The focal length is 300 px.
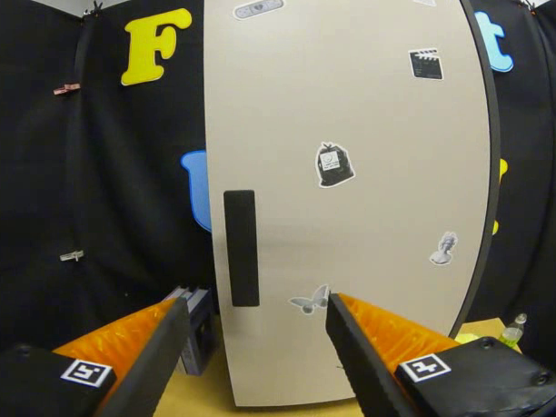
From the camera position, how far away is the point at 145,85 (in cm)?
88.1

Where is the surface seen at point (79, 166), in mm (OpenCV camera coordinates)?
(-723, -158, 905)

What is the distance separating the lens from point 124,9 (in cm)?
81.8

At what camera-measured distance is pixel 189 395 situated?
572 millimetres

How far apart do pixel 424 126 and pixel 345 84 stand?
0.369 feet

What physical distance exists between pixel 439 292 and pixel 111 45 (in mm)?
1305

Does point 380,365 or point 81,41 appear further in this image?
point 81,41

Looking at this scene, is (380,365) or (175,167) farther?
(175,167)

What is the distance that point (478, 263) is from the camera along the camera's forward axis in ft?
1.163

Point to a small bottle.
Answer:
(513, 332)

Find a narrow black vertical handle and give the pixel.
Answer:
[241,248]

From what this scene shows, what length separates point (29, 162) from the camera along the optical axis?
0.730 m

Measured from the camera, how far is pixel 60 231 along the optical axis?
87.1 centimetres

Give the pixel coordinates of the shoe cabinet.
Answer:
[343,203]

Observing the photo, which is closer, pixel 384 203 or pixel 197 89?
pixel 384 203

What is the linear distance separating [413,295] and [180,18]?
1.165 metres

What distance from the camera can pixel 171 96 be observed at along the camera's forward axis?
2.907ft

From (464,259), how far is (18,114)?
1.232 meters

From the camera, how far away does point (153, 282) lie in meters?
1.018

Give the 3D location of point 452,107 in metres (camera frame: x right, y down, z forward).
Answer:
(0.223, -0.136, 0.307)
